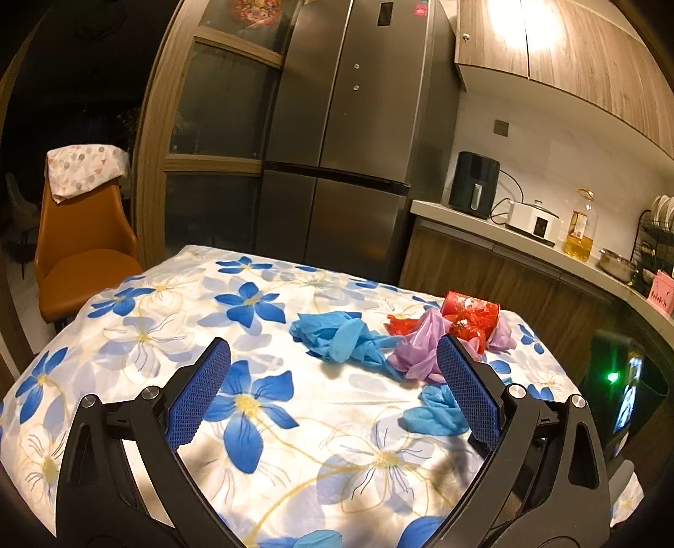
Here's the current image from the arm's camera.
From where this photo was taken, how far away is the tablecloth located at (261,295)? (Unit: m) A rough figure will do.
Around 0.35m.

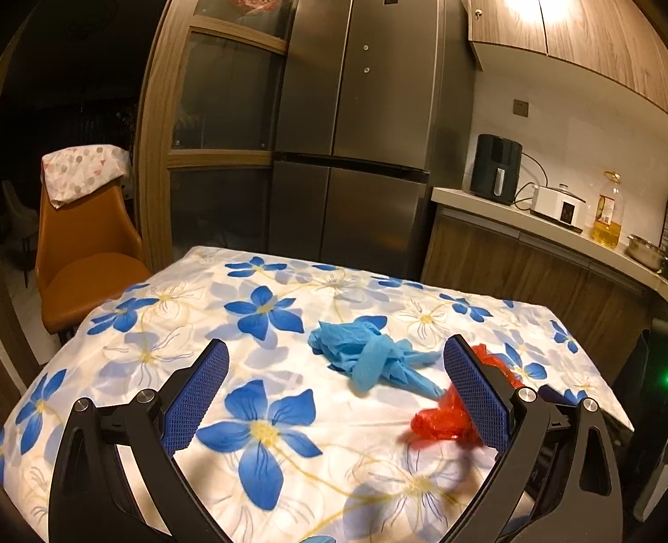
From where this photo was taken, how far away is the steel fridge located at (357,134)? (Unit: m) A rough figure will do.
Around 0.83m.

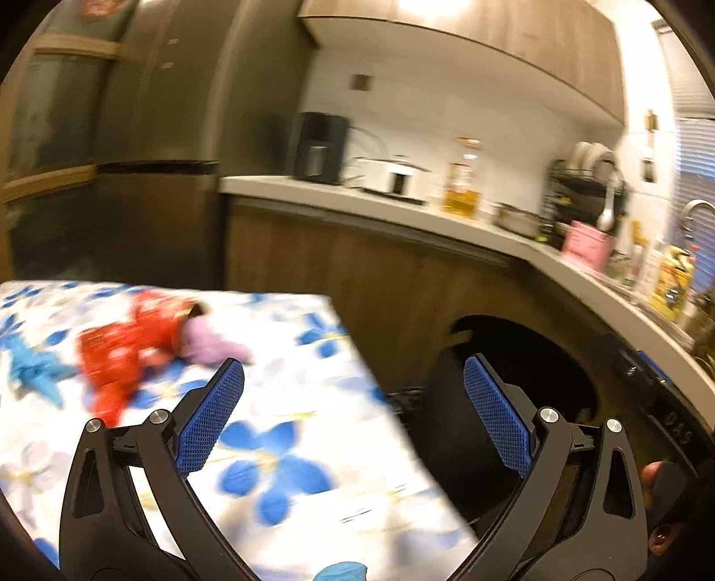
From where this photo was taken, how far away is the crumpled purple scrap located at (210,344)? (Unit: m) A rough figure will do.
Around 0.25m.

